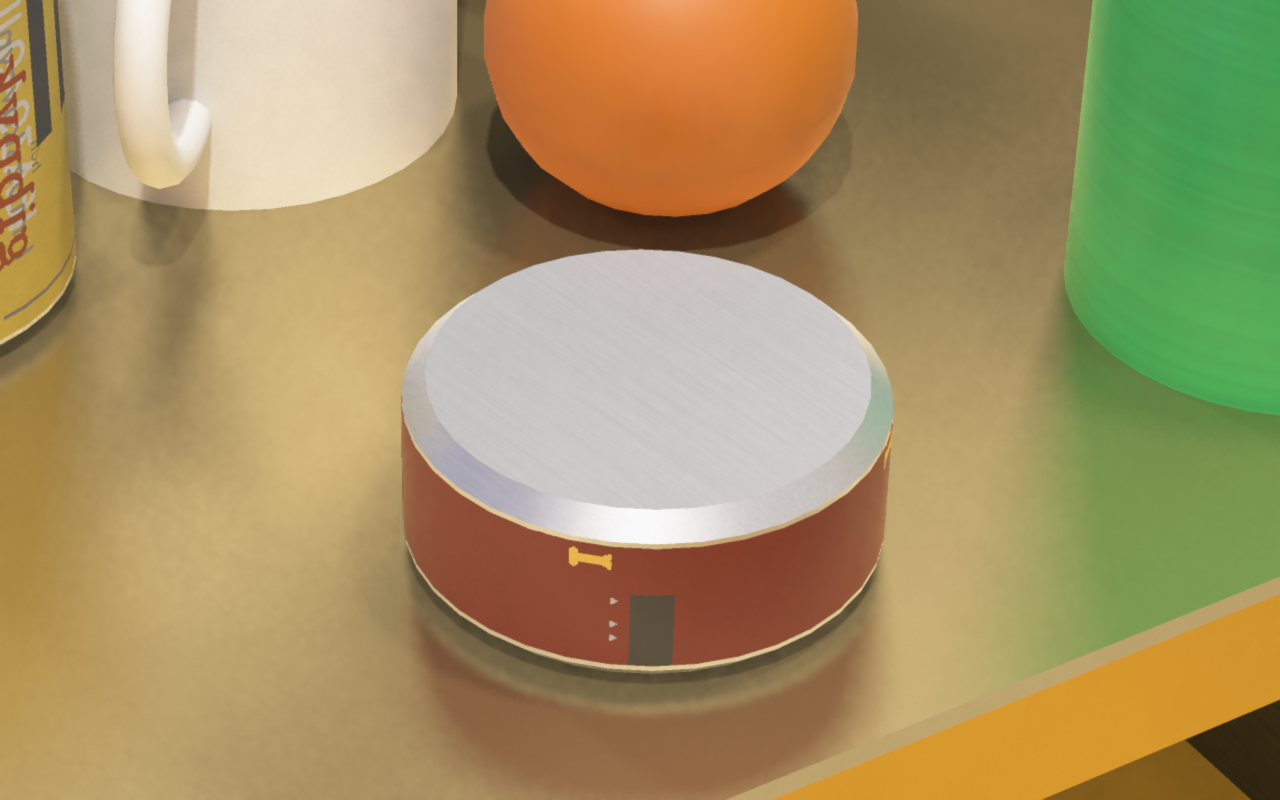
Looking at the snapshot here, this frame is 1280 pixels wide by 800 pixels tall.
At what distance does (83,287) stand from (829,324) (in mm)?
155

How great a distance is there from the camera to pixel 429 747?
2.130ft

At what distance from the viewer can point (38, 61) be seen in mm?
712

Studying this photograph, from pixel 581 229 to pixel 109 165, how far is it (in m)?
0.095

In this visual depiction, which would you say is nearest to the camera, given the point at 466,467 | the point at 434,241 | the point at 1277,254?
the point at 466,467

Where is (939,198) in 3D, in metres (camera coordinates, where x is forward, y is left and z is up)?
(0.789, -0.060, 0.040)

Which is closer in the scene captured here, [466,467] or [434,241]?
[466,467]

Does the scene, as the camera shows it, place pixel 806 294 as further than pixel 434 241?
No

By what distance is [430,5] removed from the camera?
2.559ft

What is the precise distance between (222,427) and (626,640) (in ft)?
0.340

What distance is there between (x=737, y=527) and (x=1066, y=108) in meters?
0.203

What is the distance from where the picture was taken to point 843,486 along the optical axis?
2.158 feet

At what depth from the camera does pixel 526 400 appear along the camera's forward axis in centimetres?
66.9

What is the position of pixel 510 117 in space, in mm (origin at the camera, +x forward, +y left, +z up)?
(764, 25, 55)

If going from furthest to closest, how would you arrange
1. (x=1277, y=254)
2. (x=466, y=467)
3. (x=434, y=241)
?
(x=434, y=241), (x=1277, y=254), (x=466, y=467)

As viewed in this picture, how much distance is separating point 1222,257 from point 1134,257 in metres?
0.020

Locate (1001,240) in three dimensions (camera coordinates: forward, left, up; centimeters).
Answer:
(77.7, -7.1, 3.2)

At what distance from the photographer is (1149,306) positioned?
73.2cm

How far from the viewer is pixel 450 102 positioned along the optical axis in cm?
80.5

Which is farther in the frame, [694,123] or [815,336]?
[694,123]

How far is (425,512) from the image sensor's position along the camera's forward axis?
669mm

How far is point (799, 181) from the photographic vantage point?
79.2cm

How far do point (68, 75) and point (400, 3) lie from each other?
0.067 meters
